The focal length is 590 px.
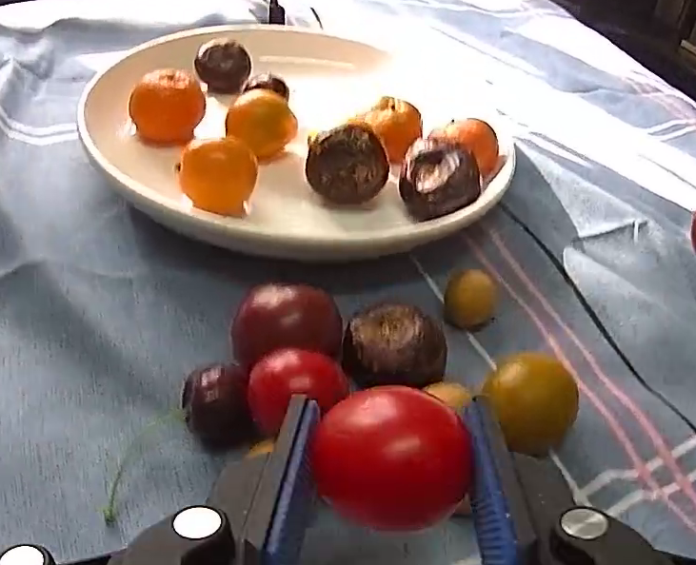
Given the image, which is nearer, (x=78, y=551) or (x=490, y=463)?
(x=490, y=463)

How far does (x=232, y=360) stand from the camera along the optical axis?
22.8 centimetres

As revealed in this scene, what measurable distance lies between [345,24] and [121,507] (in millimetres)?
515

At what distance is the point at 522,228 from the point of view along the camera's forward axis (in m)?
0.316

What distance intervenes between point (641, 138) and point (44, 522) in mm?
520

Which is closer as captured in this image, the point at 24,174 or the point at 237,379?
the point at 237,379

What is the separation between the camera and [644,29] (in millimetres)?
1153

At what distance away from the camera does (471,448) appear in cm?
10.4

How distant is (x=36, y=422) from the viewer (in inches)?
7.46

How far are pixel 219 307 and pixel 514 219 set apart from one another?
6.87 inches

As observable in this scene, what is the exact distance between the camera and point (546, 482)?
0.088m

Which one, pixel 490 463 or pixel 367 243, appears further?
pixel 367 243

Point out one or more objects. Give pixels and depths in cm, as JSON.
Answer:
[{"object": "red tomato", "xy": [390, 459], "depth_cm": 9.9}]

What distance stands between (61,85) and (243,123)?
0.180m

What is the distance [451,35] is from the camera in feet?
1.920

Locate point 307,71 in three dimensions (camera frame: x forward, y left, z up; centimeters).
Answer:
(41.3, 3.2, 15.5)

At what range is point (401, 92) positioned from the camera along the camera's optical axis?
0.406 m

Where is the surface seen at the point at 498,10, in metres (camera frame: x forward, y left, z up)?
(0.694, -0.194, 0.358)
